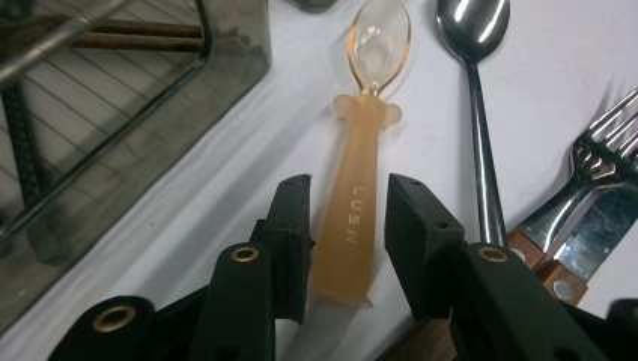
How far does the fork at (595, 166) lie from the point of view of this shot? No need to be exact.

About 13 cm.

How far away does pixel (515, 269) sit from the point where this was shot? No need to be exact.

6 cm, roughly.

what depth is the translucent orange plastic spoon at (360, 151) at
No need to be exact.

Looks like 10 cm.

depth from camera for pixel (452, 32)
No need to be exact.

16 cm, roughly.

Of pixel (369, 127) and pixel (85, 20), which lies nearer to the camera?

I'd say pixel (85, 20).

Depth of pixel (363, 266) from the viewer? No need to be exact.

It's roughly 9 cm from the lens.

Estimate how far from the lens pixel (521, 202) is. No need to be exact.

13 cm or so.

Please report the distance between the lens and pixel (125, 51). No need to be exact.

It's roughly 14 cm from the lens.

